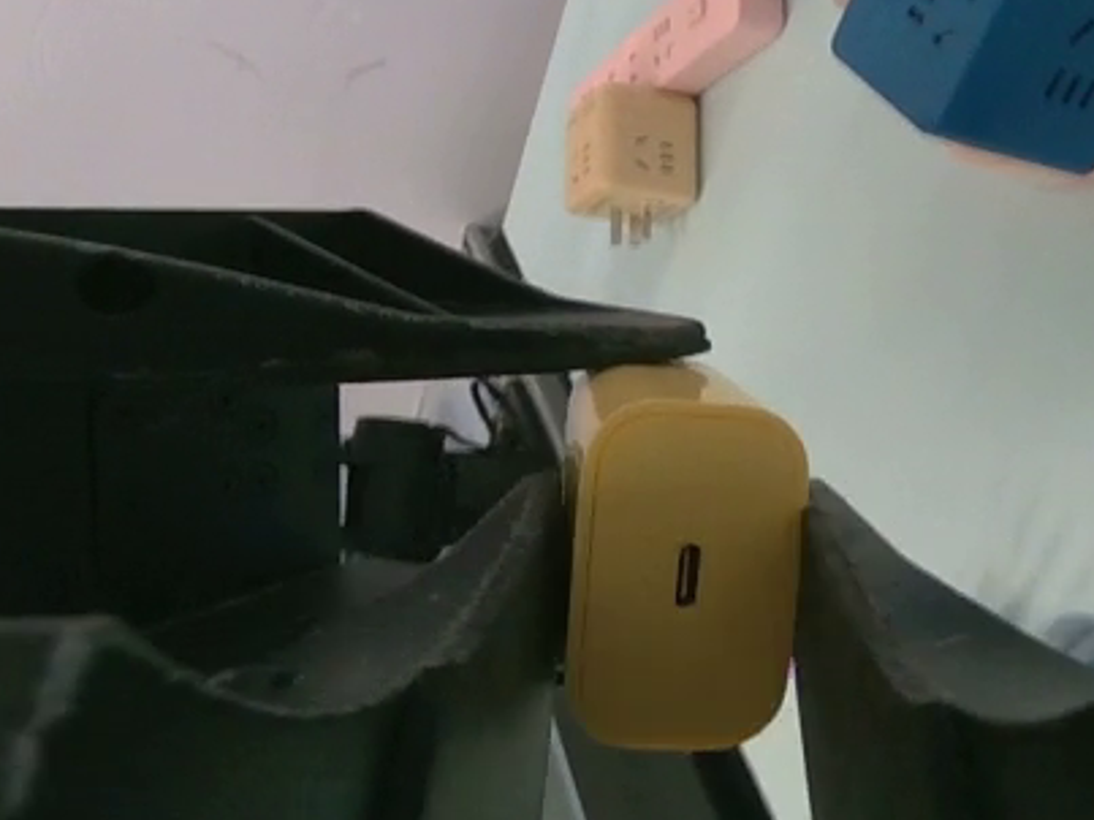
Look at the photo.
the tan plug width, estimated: 73 mm
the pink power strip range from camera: 511 mm
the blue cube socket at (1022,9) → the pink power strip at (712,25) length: 269 mm
